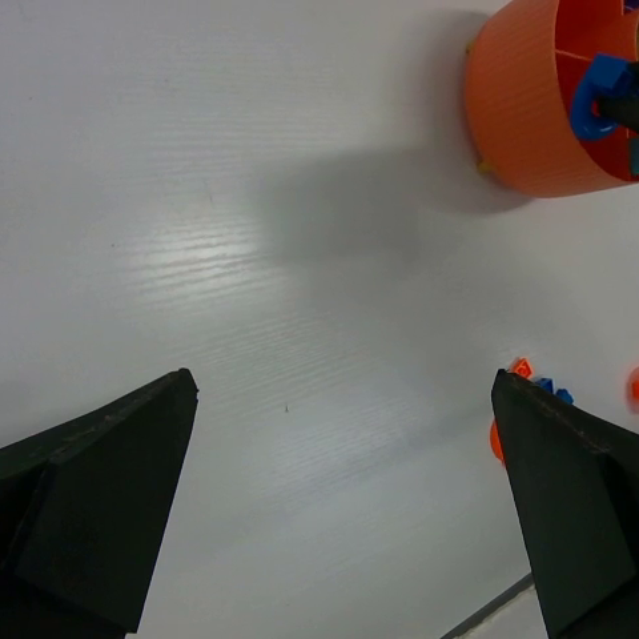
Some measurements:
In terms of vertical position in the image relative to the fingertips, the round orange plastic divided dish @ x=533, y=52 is further up.
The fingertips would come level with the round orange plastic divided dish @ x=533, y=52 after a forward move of 0.236m.
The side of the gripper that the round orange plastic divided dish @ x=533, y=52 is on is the right.
